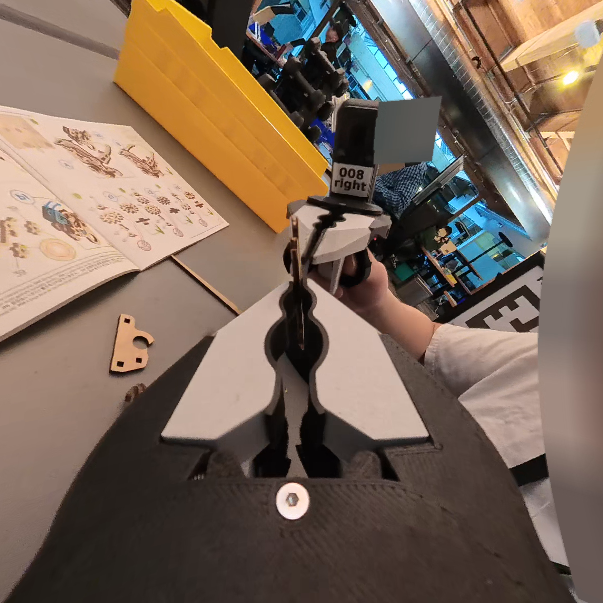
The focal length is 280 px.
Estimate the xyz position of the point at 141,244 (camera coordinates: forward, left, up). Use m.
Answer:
(0.213, 0.122, 0.043)

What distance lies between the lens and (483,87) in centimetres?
465.4

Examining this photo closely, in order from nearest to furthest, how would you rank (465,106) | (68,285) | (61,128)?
(68,285) < (61,128) < (465,106)

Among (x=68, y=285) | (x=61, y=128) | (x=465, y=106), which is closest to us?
(x=68, y=285)

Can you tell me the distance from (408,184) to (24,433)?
77.88 inches

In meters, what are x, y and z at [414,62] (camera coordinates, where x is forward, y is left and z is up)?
(5.007, -1.990, 4.209)

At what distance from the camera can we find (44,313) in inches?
5.20

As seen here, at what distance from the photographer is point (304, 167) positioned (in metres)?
0.360

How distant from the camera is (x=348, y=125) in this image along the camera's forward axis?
0.819 feet

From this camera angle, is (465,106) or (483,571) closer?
(483,571)

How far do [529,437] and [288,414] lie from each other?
24.4 centimetres

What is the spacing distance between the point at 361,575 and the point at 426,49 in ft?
22.271

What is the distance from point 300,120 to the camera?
2.958 ft

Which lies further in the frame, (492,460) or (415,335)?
(415,335)

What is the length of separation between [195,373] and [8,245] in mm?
133

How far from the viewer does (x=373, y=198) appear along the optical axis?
1.885 m

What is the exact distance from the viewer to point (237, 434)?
65mm

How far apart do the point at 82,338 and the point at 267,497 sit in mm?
148

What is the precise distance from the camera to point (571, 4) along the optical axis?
3178 mm

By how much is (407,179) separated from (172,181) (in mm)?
1775

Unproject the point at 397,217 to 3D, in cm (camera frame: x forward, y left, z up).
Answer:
(188.6, -64.5, 56.5)

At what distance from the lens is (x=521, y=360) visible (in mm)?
327

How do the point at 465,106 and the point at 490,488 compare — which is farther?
the point at 465,106
